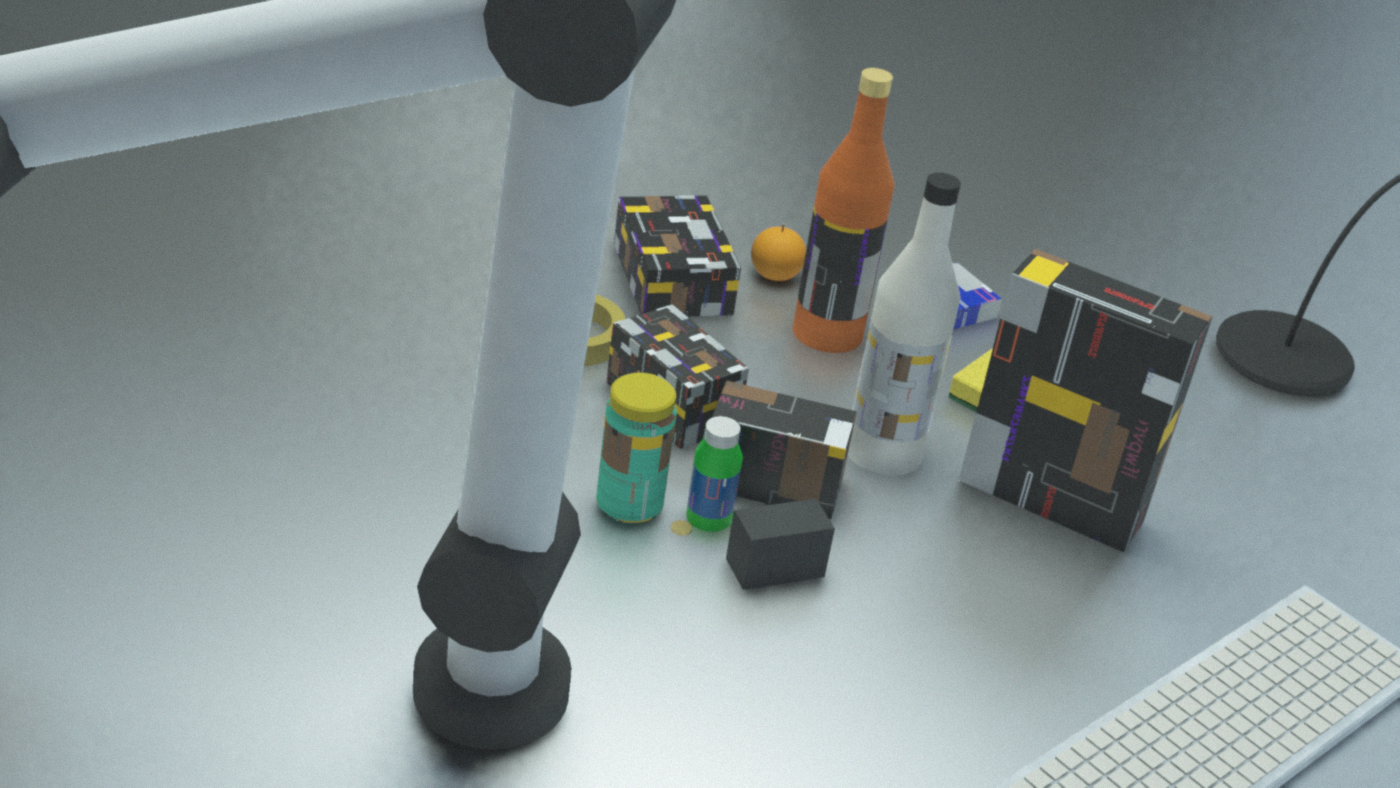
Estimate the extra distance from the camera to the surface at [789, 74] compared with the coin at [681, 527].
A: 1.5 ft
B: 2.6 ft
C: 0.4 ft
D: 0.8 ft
B
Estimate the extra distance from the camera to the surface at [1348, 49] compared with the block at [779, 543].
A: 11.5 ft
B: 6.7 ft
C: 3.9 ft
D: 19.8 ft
C
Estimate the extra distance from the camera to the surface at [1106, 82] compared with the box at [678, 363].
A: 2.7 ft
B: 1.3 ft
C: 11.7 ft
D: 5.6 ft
A
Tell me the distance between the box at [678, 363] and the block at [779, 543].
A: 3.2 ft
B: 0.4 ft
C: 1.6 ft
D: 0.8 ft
D
